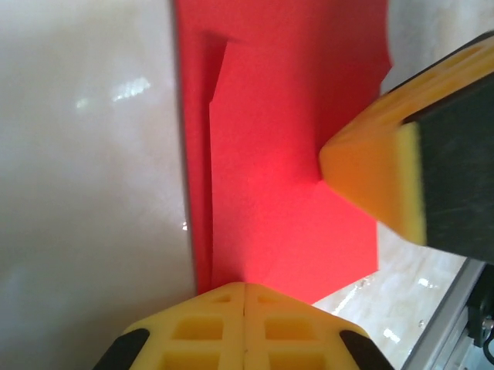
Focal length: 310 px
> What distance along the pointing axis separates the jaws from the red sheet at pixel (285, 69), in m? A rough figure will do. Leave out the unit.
0.03
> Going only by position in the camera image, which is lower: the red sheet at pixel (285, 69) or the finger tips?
the finger tips
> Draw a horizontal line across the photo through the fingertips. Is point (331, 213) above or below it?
above
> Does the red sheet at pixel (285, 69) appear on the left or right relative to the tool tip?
right
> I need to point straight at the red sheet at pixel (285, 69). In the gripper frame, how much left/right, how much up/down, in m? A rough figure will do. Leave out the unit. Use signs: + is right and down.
0.01, -0.06
